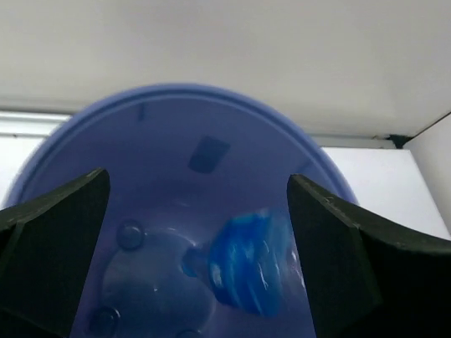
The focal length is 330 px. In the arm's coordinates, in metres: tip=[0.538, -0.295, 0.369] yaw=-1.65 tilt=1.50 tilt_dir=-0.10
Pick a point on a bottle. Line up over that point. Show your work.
Bottle: pixel (249, 268)
Going straight down, the gripper lands at: (130, 299)
Gap right in the picture ≈ 0.083 m
Gap up in the picture ≈ 0.001 m
Picture right, in the arm's axes = (cos(yaw), sin(yaw)) = (cos(-1.65), sin(-1.65)) = (-0.079, -0.997)
Picture up, in the arm's axes = (-sin(yaw), cos(yaw)) = (0.997, -0.079)
Move = gap right · picture right + gap up · picture up = 0.083 · (-0.079, -0.997) + 0.001 · (0.997, -0.079) = (-0.006, -0.083) m
Goal = tip + move = (0.538, -0.295) + (-0.006, -0.083) = (0.532, -0.378) m
Length of the move = √((-0.006)² + (-0.083)²) = 0.083 m
Already lined up (within 0.02 m)? 0.083 ≥ 0.02, so no
